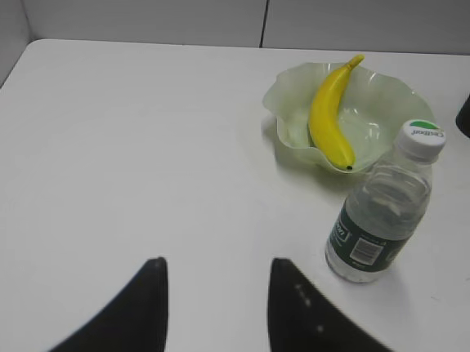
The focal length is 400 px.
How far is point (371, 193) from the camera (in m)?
0.328
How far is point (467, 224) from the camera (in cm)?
45.6
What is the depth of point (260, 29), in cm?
68.7
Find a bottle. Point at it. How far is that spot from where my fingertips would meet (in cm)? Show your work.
Where the fingertips would meet: pixel (217, 297), depth ≈ 12.0 cm
Bottle: pixel (378, 215), depth ≈ 32.9 cm
Ahead = object depth − fingertip depth = 32.9 − 12.0 = 20.9 cm
Right of the fingertips ≈ 13.5 cm
Down from the fingertips ≈ -0.6 cm
Distance = √(ahead² + right² + down²) = √(20.9² + 13.5² + (-0.6)²) = 24.9 cm
